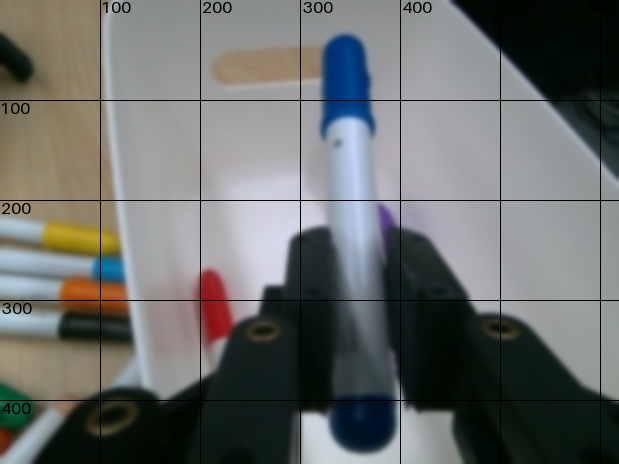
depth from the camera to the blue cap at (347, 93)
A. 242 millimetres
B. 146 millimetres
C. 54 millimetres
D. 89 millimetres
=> B. 146 millimetres
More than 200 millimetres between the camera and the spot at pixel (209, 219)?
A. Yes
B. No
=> A. Yes
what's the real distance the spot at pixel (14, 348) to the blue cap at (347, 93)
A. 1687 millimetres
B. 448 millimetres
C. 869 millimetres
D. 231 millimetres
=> D. 231 millimetres
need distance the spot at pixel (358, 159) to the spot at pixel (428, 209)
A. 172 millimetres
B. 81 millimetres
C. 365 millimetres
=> A. 172 millimetres
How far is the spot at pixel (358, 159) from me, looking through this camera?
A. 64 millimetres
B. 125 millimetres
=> B. 125 millimetres
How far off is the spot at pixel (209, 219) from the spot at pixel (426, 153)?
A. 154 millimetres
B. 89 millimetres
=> A. 154 millimetres
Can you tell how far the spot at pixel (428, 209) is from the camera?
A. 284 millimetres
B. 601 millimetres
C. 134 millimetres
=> A. 284 millimetres
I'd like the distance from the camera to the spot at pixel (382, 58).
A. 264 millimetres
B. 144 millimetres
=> A. 264 millimetres
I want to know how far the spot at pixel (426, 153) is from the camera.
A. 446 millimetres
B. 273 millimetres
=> B. 273 millimetres
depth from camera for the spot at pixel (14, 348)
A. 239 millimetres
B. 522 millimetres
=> A. 239 millimetres
